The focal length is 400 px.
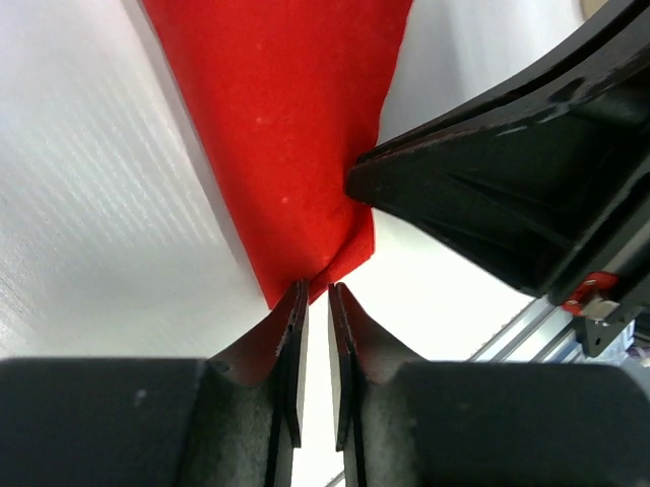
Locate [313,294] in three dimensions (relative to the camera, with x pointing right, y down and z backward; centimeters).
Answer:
(-0.5, 2.0, -16.6)

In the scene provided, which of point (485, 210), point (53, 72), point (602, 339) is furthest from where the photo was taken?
point (602, 339)

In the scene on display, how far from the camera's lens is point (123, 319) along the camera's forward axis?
0.449 ft

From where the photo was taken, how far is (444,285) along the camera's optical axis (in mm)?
211

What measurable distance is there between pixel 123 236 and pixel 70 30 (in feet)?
0.20

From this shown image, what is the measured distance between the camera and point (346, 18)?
0.14m

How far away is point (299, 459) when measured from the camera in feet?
0.63

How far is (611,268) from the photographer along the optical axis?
0.378ft

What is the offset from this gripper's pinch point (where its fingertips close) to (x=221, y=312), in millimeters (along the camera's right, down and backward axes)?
(-37, 8, -5)

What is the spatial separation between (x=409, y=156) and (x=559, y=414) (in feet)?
0.37

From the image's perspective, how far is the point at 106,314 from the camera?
0.13m

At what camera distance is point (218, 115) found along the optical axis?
0.425 feet

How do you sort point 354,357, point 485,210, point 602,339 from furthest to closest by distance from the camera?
point 602,339 → point 485,210 → point 354,357

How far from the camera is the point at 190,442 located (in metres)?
0.03

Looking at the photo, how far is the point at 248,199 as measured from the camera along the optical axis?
14.3cm

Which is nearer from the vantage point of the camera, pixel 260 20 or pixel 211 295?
pixel 260 20

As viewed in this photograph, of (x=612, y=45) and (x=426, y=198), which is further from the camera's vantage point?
(x=426, y=198)

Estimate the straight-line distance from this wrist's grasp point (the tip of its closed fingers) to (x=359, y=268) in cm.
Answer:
3.7

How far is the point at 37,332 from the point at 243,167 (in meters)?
0.08

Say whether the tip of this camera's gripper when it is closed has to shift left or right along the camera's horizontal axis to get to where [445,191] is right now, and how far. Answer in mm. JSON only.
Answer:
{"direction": "right", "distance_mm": 45}

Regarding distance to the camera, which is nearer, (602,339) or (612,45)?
(612,45)

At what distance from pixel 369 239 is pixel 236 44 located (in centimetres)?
9.1

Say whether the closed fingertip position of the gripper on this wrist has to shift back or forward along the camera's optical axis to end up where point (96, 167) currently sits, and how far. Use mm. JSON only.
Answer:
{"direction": "back", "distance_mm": 27}

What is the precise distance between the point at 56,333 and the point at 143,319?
0.086 feet

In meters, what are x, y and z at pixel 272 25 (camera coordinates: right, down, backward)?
(-0.018, -0.072, -0.130)

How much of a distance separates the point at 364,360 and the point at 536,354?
0.24 meters

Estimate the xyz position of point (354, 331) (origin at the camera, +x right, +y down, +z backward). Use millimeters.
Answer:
(7, 21, -97)
